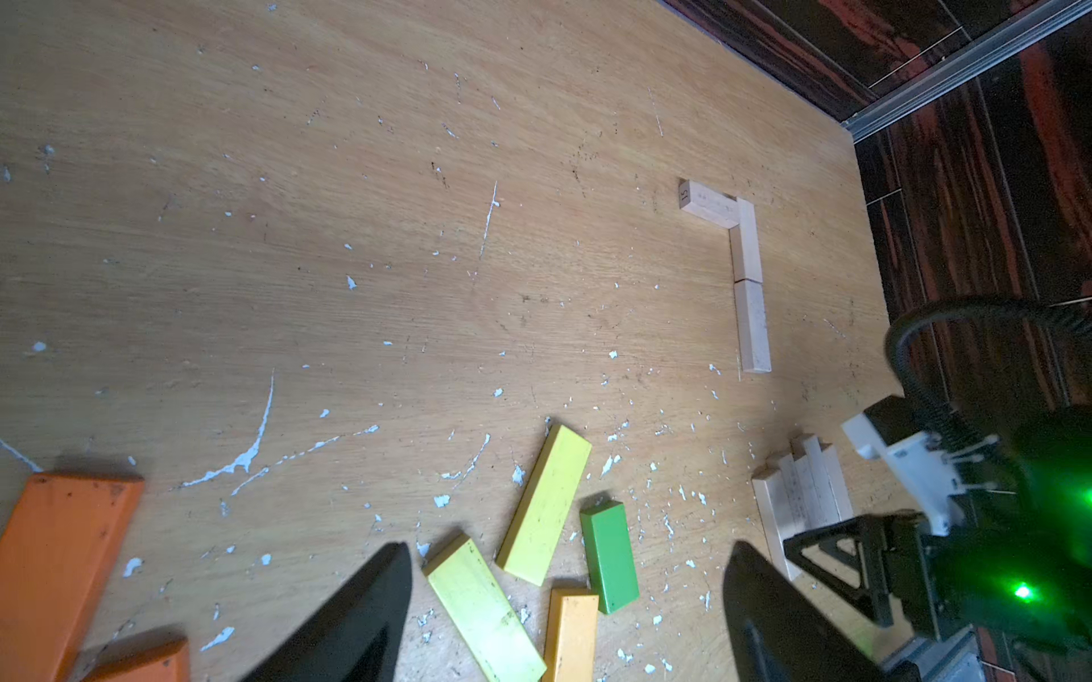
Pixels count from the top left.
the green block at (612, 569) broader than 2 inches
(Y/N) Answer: N
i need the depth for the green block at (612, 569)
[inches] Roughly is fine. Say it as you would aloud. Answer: ten inches
